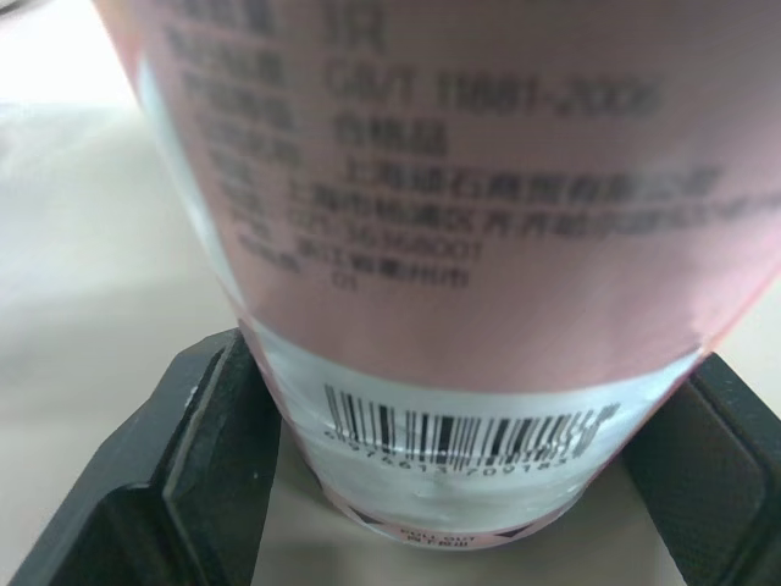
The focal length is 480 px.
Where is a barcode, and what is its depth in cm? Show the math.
Pixel: (457, 442)
Opposite edges: (330, 423), (592, 439)
Apparent size = sqrt((592 - 330)**2 + (439 - 423)**2) = 262 px
True size ~ 3.1 cm
Depth = focal length * true size / apparent size = 480 * 3.1 / 262 = 5.7 cm
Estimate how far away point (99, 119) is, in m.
0.169
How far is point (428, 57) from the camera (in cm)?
3.1
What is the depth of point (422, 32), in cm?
3.0
